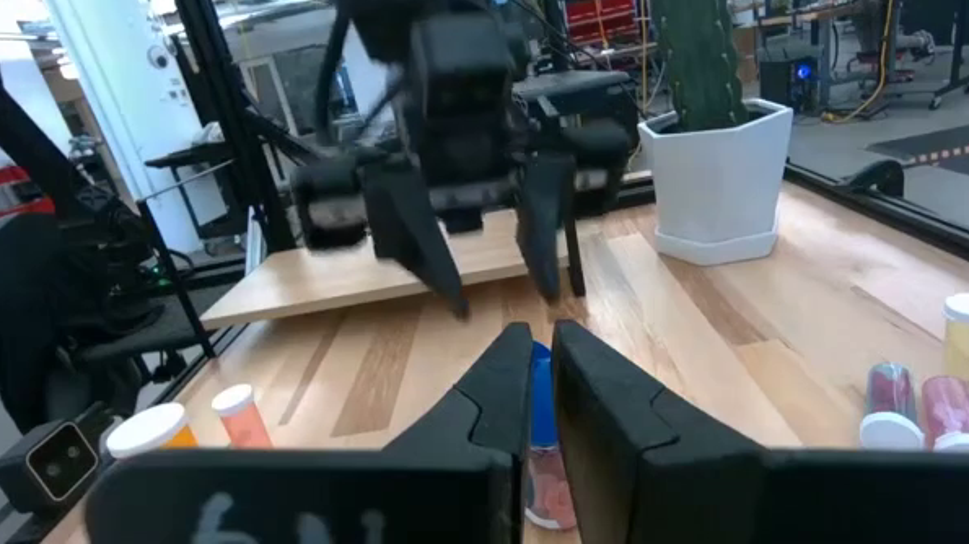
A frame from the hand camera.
tool tip to the cap seen at (888,432) (cm) ... 27.5
